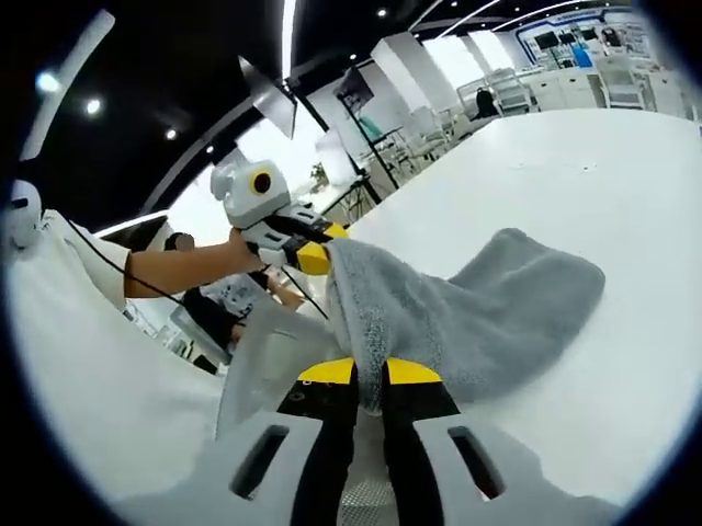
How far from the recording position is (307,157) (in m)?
4.340

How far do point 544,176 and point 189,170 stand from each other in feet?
18.381

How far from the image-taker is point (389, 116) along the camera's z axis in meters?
4.658

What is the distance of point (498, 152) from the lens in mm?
647

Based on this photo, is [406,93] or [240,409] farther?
[406,93]

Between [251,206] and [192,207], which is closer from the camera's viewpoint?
[251,206]

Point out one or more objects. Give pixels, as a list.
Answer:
- table (614,197)
- towel (483,318)

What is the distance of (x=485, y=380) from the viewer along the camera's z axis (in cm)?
18.3

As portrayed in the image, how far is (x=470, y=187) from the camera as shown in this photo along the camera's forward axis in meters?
0.580

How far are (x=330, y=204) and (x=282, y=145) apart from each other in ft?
13.609

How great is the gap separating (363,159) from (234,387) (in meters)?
2.993

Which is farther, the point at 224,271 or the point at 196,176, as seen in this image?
the point at 196,176

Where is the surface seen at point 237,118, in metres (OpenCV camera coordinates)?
(-2.604, -2.862, 3.664)

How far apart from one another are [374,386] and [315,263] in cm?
13.9

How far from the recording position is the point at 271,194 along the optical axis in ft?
0.840

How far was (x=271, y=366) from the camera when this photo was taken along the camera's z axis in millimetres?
281

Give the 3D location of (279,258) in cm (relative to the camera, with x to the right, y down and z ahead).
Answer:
(-8.6, 0.2, 22.7)

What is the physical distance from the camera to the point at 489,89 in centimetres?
215.2
